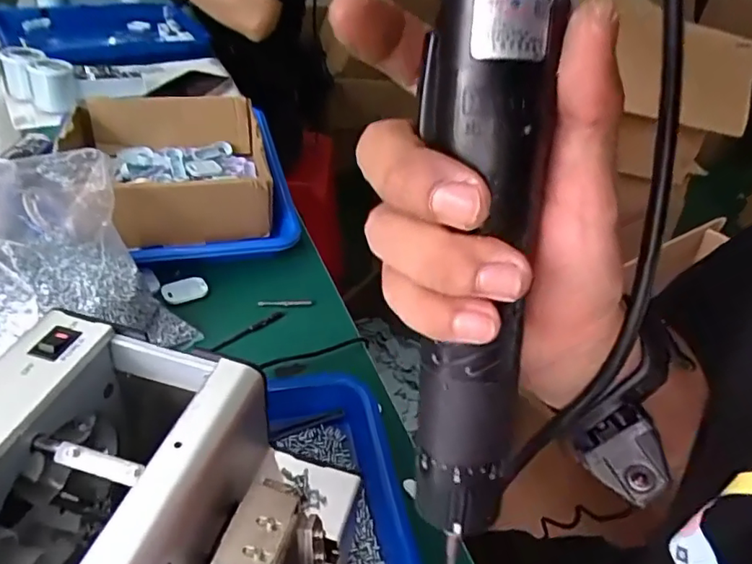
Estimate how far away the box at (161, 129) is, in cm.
61.4
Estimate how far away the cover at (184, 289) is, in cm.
53.4
